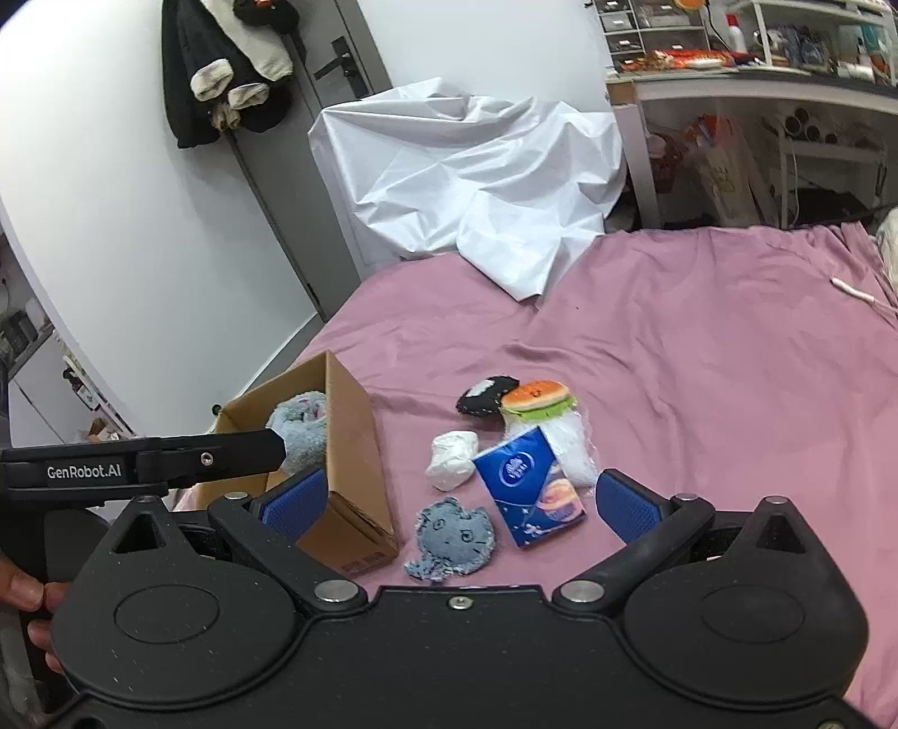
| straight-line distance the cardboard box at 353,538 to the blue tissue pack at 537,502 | 13 cm |
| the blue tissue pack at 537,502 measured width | 5 cm |
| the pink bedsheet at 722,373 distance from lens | 31 cm |
